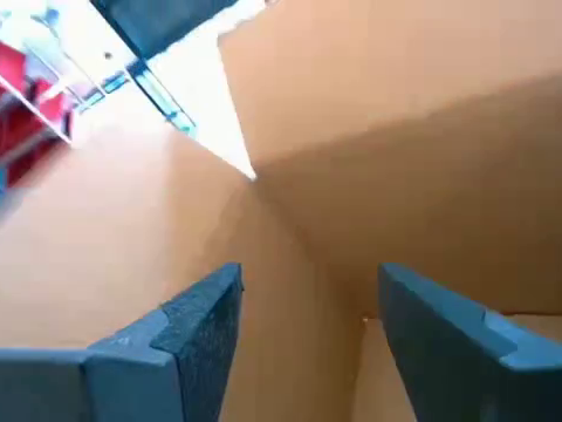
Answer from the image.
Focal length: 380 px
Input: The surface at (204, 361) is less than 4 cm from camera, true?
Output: no
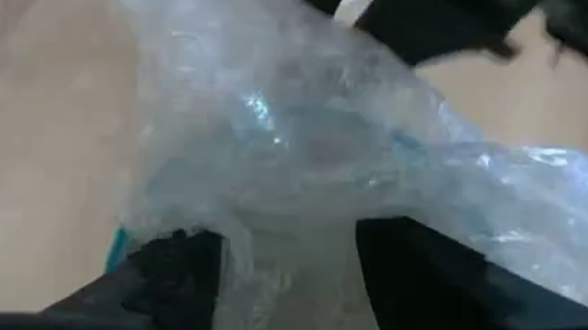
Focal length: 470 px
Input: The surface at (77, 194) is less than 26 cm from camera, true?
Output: yes
